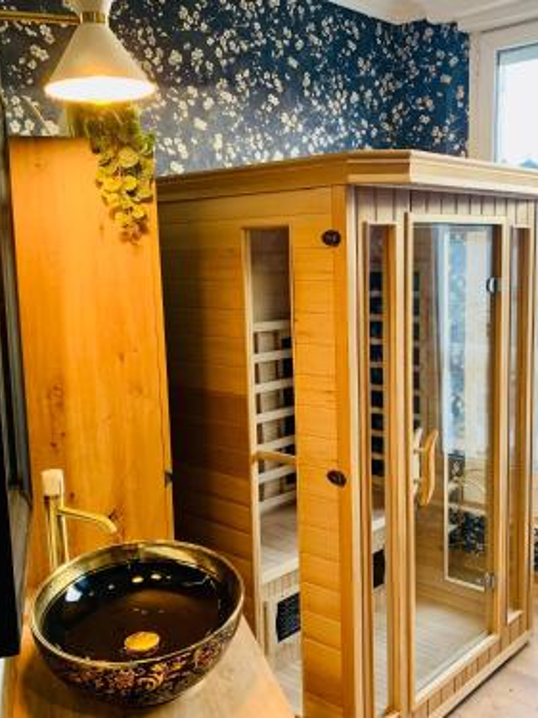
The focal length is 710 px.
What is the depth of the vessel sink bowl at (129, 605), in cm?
118.8
